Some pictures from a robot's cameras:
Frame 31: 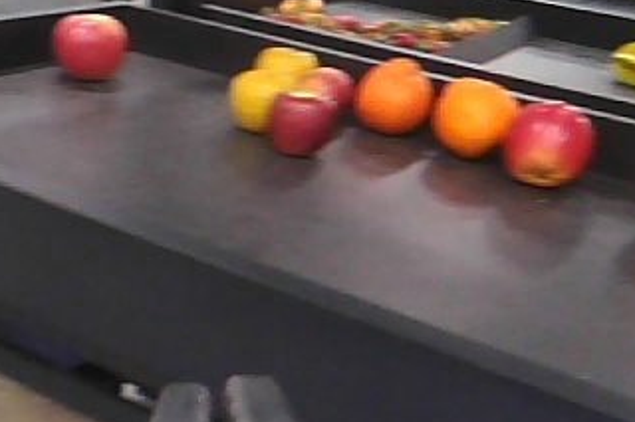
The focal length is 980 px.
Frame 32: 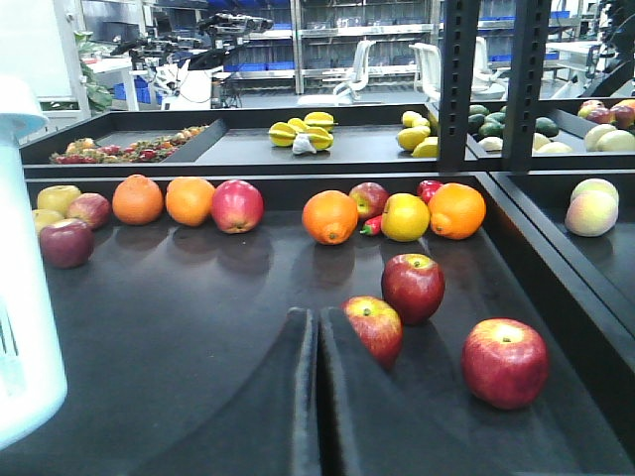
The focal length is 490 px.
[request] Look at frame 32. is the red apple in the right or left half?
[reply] right
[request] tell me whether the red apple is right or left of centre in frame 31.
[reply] right
